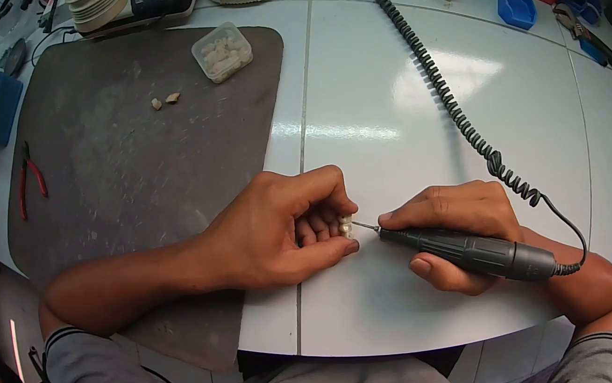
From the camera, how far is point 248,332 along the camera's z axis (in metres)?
0.27

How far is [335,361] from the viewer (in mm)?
390

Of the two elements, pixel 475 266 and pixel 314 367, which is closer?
pixel 475 266

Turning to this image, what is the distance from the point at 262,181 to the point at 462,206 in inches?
5.81

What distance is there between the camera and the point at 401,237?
214mm

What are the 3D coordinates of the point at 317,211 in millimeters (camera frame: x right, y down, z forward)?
(10, 17, 251)

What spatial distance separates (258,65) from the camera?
278 mm

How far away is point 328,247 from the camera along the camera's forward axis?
22.5 cm

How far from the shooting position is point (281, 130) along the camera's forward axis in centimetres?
27.8

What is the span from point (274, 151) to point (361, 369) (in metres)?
0.32

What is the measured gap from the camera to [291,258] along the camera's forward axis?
21.0 centimetres

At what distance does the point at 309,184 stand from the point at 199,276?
0.368 feet

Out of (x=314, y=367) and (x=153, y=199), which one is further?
(x=314, y=367)

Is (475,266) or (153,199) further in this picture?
(153,199)

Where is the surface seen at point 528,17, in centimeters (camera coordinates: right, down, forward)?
(32.1, -25.0, 26.4)

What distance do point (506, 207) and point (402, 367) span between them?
0.28m

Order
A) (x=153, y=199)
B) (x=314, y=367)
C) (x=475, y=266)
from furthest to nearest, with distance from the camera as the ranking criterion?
1. (x=314, y=367)
2. (x=153, y=199)
3. (x=475, y=266)

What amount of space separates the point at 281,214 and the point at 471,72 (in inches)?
10.45

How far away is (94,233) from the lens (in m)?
0.28

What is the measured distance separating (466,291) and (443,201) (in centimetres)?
7.4

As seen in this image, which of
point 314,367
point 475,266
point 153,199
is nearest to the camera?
point 475,266

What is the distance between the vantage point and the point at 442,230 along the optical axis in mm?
196

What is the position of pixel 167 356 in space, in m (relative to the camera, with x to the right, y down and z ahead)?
(-0.167, 0.197, 0.272)
